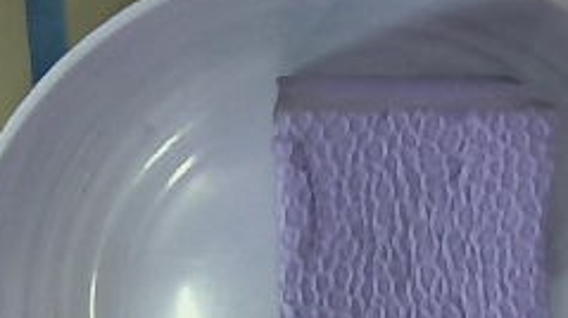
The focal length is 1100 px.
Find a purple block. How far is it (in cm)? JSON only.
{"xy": [412, 179], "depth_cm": 21.6}
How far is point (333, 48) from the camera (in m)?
0.27
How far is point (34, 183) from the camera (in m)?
0.27
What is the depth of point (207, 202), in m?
0.28
